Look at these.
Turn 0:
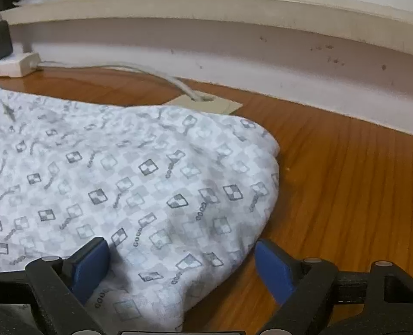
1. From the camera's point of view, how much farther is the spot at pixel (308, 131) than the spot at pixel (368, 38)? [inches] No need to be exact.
approximately 2 in
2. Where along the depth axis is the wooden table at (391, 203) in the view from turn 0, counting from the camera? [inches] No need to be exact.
approximately 8 in
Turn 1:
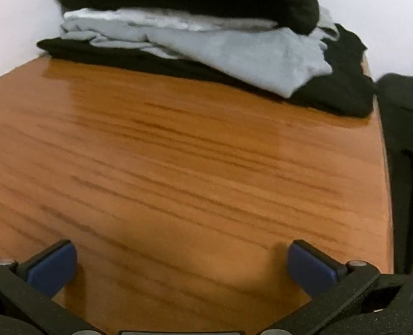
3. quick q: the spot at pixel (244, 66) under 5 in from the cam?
nope
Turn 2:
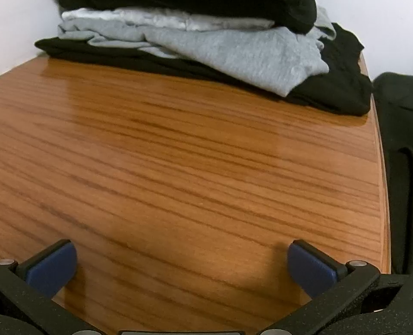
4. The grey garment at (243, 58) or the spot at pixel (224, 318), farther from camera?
the grey garment at (243, 58)
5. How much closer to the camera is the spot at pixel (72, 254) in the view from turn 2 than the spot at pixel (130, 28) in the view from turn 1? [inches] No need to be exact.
8 in
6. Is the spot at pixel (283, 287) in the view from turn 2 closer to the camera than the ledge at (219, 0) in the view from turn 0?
yep
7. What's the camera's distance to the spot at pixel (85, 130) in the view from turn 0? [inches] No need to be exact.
approximately 9 in
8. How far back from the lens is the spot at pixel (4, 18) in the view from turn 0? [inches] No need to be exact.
approximately 17 in
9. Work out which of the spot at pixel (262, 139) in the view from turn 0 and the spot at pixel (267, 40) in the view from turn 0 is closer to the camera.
the spot at pixel (262, 139) in the view from turn 0
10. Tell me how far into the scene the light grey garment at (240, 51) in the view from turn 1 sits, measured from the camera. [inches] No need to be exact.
approximately 12 in
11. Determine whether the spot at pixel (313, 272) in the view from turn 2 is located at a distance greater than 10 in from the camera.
nope
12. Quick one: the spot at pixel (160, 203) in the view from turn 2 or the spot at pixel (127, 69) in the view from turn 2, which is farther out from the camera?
the spot at pixel (127, 69) in the view from turn 2
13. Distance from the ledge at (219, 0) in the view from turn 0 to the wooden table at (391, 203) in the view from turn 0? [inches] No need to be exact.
approximately 8 in
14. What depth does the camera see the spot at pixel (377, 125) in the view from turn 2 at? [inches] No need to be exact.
approximately 11 in
